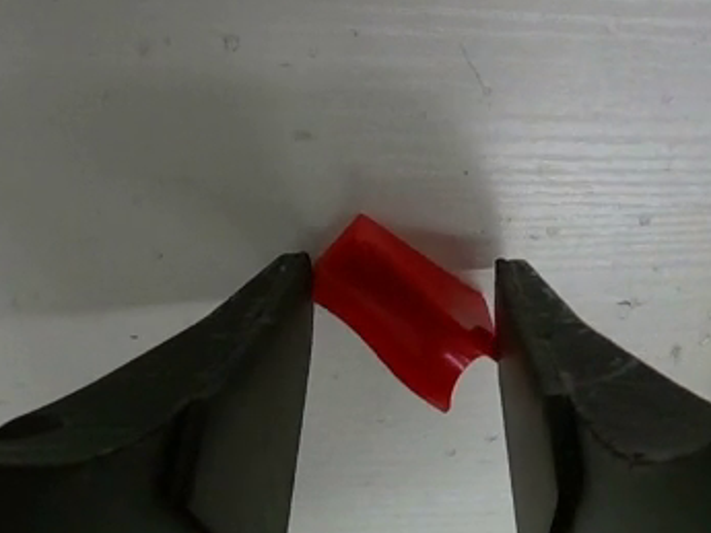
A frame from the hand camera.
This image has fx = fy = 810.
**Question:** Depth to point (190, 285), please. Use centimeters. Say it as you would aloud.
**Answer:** Fifteen centimetres.

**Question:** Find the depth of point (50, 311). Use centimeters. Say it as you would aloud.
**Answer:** Sixteen centimetres.

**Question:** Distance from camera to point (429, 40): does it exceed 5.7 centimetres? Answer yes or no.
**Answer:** Yes.

